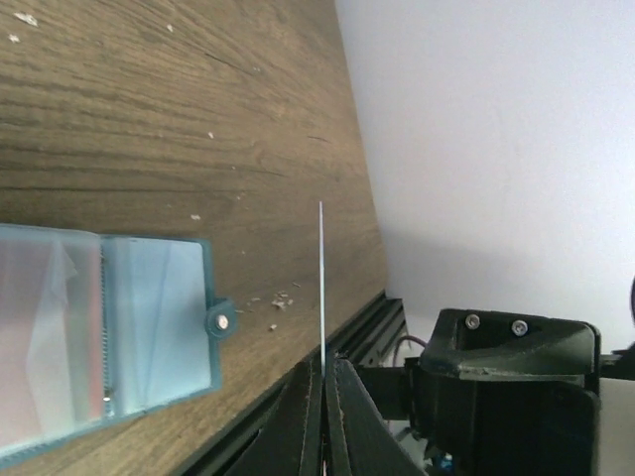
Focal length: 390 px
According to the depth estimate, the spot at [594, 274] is 637 millimeters from the camera.
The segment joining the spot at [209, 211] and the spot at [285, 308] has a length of 131 millimeters.
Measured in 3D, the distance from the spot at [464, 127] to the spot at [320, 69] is 282 millimeters.
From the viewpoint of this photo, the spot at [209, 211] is 311 millimeters away.
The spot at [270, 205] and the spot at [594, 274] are 567 millimeters apart.
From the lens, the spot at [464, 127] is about 692 millimeters away.
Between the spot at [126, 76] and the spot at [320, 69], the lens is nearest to the spot at [126, 76].
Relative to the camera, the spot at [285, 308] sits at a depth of 389 millimeters.
